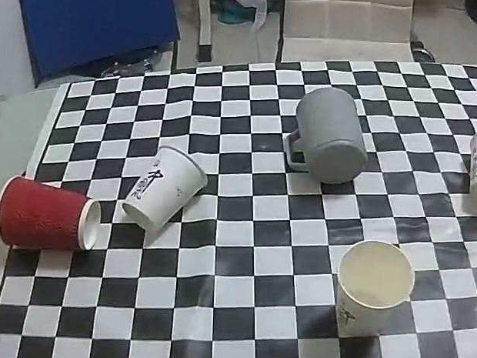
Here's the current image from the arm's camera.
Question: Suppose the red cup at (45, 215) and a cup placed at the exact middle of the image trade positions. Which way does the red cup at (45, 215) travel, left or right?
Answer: right

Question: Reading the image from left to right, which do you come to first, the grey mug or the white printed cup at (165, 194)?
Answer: the white printed cup

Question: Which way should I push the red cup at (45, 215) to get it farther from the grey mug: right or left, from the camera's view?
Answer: left

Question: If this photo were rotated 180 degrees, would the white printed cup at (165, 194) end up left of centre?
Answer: no

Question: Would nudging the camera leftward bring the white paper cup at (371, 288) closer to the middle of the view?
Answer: no

